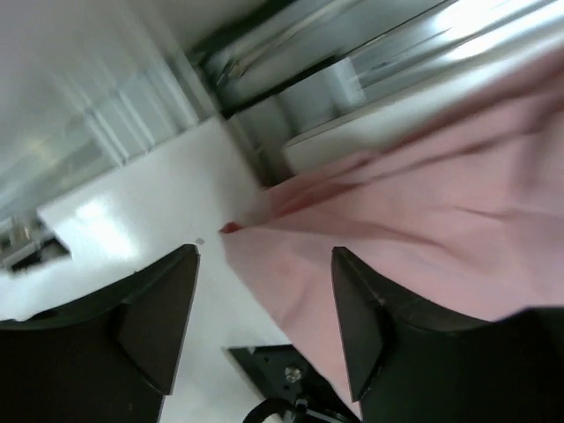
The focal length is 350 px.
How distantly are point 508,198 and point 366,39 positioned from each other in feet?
0.369

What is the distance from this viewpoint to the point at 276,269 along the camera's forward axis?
0.753 ft

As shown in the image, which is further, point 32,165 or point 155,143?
point 32,165

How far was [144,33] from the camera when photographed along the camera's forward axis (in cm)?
19.4

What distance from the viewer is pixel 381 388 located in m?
0.077

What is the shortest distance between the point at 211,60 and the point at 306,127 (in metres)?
0.082

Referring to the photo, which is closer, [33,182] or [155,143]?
[155,143]

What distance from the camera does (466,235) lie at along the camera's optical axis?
0.185 meters

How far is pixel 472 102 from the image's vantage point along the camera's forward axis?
0.157 metres

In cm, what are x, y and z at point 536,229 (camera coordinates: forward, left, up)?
(17.4, -13.3, -0.7)

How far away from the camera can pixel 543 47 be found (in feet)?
0.457

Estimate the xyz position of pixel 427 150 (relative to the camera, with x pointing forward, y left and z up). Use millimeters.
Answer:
(172, -76, 32)

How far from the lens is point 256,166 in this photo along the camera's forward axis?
223 mm

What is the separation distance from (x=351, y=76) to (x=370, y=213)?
75 millimetres

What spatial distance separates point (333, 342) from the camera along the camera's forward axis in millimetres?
258

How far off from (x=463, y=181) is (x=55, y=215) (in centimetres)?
32.2

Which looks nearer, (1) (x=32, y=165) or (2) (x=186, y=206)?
(2) (x=186, y=206)

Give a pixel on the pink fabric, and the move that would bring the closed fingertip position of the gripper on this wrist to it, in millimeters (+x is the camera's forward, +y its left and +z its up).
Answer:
[423, 185], offset (31, -83, 32)
